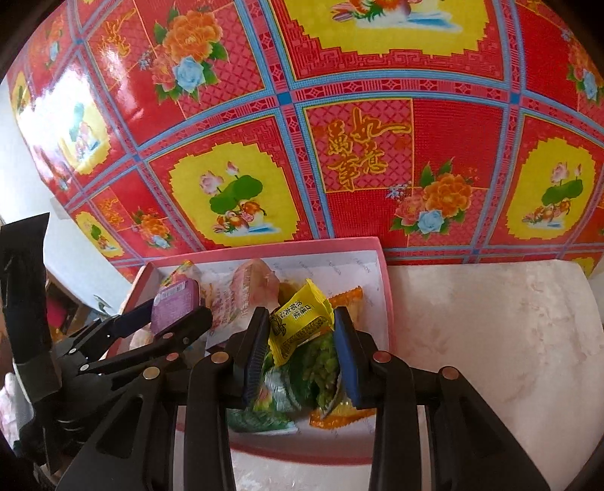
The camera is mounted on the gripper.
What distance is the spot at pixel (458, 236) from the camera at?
16.8 centimetres
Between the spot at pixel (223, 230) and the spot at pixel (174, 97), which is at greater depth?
the spot at pixel (223, 230)
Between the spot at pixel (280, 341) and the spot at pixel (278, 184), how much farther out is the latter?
5.4 centimetres
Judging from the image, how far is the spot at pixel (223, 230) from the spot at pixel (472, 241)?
23.6 centimetres
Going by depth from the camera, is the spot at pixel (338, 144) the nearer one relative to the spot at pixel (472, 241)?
yes
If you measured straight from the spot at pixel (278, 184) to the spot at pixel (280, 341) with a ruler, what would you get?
11.0 centimetres
